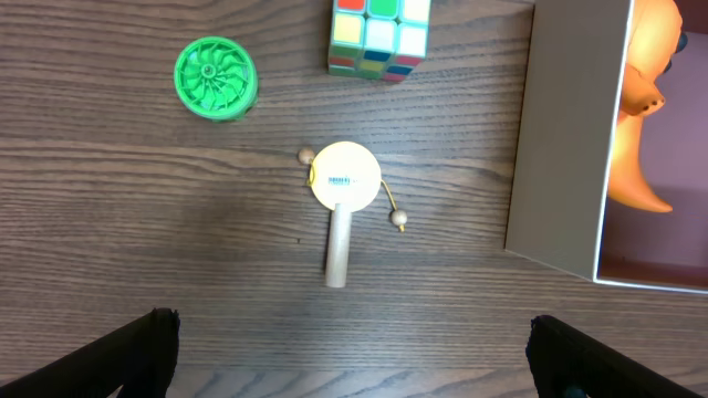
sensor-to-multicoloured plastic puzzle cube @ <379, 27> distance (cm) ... 20.4
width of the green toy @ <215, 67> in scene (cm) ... 5.2
